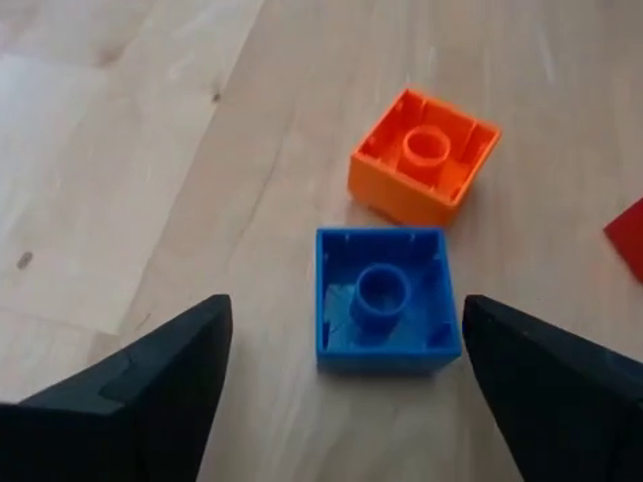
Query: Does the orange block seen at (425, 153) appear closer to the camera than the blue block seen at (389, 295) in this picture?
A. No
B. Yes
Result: A
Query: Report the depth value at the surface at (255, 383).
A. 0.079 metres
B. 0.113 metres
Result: B
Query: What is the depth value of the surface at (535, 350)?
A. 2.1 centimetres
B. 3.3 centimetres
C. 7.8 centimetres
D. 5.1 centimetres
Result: C
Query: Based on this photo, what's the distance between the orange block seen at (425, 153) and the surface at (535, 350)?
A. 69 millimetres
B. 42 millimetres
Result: A
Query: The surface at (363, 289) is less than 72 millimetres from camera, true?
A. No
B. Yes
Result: A
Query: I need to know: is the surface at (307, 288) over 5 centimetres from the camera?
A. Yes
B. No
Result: A
